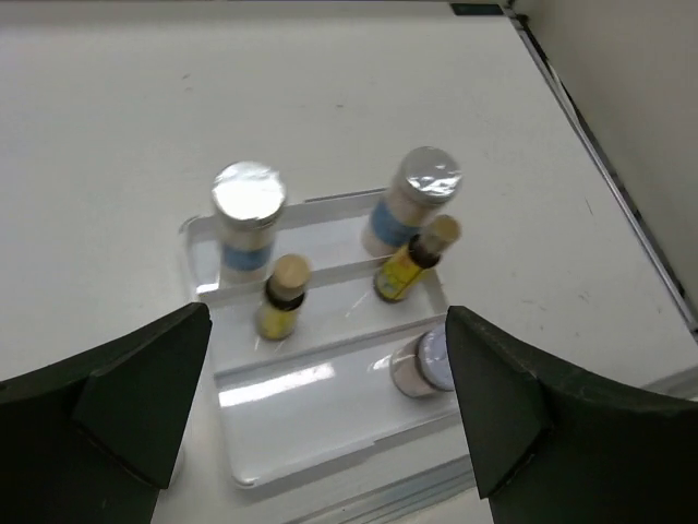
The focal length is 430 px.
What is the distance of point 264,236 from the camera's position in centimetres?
36.1

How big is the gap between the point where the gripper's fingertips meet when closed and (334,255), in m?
0.36

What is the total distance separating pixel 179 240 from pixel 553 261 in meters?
0.48

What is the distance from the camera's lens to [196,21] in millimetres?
610

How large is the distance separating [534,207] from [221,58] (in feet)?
1.61

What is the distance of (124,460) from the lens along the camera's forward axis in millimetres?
94

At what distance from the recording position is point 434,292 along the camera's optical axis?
1.700ft

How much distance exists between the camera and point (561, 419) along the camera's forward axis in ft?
0.23

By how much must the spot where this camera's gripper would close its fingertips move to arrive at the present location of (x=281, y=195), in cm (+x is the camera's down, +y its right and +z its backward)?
(-7.3, -4.1, -19.2)

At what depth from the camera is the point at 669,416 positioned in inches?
1.86

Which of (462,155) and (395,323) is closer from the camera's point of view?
(395,323)

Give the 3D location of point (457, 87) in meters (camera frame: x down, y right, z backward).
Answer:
(-0.279, 0.183, -0.668)

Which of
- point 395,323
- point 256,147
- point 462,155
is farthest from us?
point 462,155

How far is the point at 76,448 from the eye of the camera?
7.7 centimetres

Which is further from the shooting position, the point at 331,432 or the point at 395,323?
the point at 395,323

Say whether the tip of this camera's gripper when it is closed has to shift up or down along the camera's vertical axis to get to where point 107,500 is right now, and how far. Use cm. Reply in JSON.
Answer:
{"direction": "down", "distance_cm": 3.2}

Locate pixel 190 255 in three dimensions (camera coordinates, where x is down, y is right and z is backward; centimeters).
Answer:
(-1.1, -16.5, -47.0)

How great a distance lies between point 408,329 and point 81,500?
1.428 feet

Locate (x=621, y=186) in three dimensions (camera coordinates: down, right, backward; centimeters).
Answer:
(-13.5, 47.3, -71.5)

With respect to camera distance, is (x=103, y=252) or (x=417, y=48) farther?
(x=417, y=48)

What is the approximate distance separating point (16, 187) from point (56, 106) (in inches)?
4.61

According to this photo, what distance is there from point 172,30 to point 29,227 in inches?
13.26

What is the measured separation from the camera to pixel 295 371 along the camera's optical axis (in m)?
0.45

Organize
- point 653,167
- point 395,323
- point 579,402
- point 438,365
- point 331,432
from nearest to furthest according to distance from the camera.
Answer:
point 579,402
point 438,365
point 331,432
point 395,323
point 653,167

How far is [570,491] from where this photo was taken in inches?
2.73

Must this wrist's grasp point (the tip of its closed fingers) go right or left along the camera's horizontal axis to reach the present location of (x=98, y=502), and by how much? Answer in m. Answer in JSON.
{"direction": "left", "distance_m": 0.043}

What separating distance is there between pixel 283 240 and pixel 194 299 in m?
0.12
